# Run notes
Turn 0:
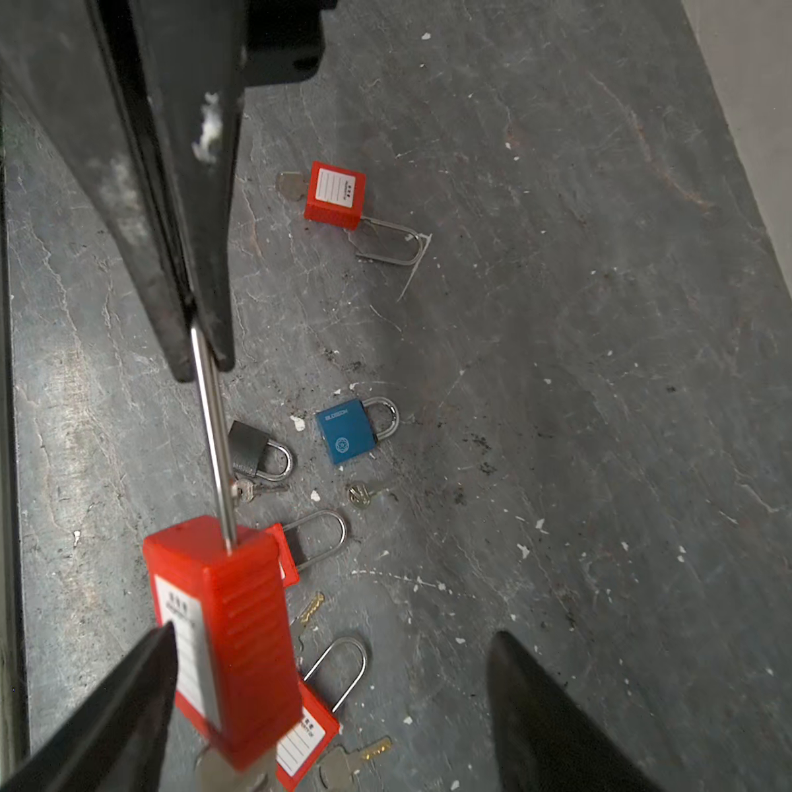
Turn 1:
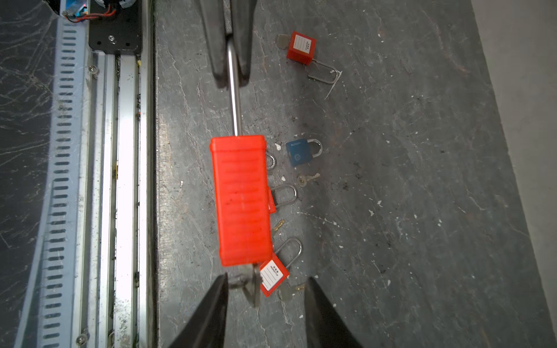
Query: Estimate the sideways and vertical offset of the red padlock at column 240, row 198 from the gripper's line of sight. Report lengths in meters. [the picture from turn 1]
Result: left by 0.008 m, up by 0.048 m
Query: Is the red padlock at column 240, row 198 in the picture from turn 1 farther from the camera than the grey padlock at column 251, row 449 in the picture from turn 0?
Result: no
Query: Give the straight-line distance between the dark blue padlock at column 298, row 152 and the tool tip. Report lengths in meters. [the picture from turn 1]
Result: roughly 0.252 m
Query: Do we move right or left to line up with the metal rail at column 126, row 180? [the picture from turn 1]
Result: left
